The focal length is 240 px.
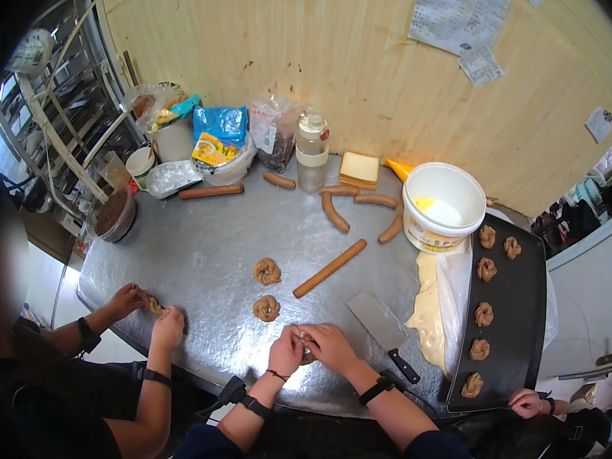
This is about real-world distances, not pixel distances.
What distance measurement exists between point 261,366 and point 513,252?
84.2 centimetres

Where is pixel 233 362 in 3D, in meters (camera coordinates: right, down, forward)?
(-0.191, 0.339, 0.514)

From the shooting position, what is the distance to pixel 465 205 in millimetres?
600

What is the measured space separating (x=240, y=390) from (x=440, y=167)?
31.06 inches

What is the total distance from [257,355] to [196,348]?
17.6 centimetres

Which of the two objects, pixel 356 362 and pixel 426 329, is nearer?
pixel 356 362

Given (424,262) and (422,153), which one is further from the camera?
(422,153)

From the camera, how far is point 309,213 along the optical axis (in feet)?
2.289

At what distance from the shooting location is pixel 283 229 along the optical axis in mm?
674

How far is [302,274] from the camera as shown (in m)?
0.614

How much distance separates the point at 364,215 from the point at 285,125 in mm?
377

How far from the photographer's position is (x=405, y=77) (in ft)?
1.558

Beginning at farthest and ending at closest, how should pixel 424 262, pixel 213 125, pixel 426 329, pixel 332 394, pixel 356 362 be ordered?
pixel 213 125, pixel 424 262, pixel 426 329, pixel 332 394, pixel 356 362

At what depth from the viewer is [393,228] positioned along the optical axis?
655 millimetres

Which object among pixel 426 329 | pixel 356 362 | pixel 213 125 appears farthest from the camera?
pixel 213 125

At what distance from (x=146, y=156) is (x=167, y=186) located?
0.148 metres

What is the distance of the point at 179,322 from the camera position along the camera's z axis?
1.671 ft

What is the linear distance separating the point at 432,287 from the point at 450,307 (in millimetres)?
80

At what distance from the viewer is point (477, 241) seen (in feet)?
1.857

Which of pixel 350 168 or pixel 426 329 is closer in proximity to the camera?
pixel 426 329

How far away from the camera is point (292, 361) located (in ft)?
1.428

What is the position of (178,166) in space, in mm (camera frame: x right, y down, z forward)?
(-478, -232, 765)

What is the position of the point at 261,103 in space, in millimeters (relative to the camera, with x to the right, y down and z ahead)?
(-139, -372, 619)
